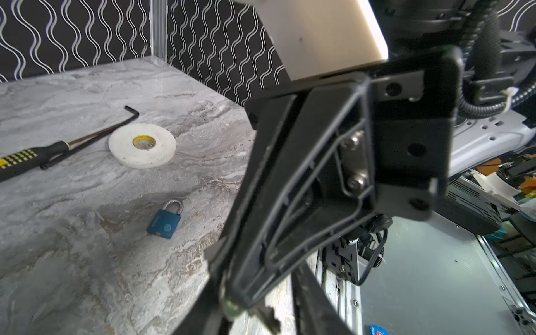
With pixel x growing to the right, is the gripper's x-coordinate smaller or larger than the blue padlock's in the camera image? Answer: Larger
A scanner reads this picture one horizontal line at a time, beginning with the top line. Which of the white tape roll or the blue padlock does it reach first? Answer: The white tape roll
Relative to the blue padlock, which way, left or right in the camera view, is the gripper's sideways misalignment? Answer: Right
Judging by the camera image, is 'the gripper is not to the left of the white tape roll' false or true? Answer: True
